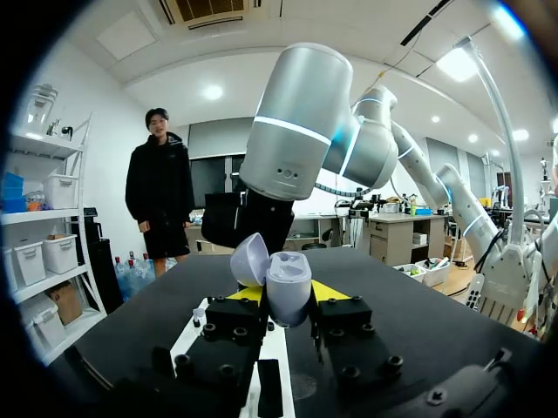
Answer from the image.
From the camera's viewpoint, the closer of the lilac earbud case seen at (288, 282) and pixel (217, 133) is the lilac earbud case seen at (288, 282).
The distance between the camera and pixel (323, 197) comes out to 10 ft.
Between pixel (192, 129) and pixel (263, 354), the one that lies farther from the camera is pixel (192, 129).
The distance between the camera and pixel (241, 133) comes out to 10 ft.
